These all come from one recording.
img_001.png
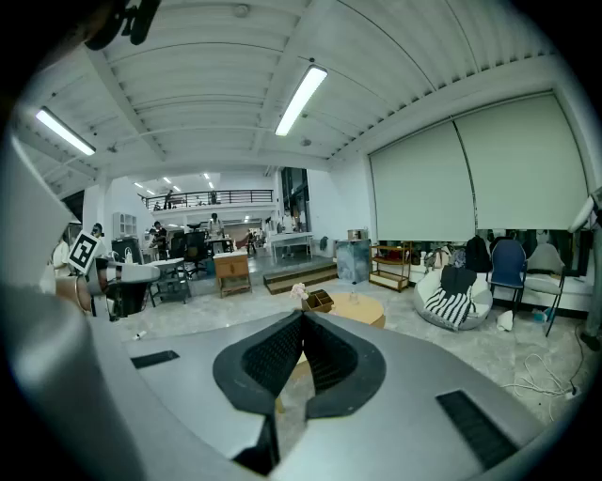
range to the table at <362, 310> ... 0.92 m
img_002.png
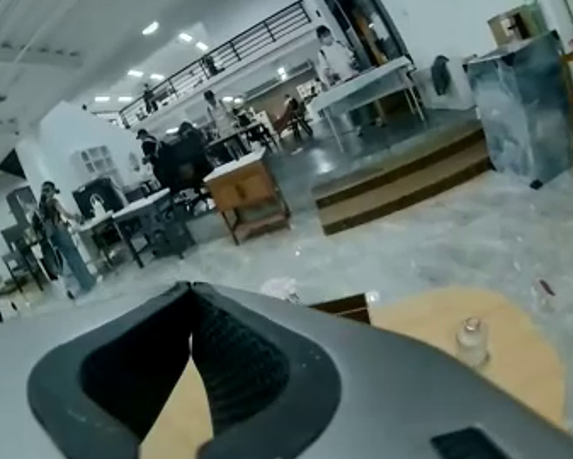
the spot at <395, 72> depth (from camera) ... 2.81 m
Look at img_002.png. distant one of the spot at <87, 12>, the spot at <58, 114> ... the spot at <58, 114>
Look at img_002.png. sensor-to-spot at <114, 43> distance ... 1.92 m
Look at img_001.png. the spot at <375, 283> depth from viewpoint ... 2.35 m
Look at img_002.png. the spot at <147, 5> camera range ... 1.73 m
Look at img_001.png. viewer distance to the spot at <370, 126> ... 2.11 m
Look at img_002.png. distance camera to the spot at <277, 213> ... 2.74 m
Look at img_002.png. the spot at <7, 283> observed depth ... 2.95 m
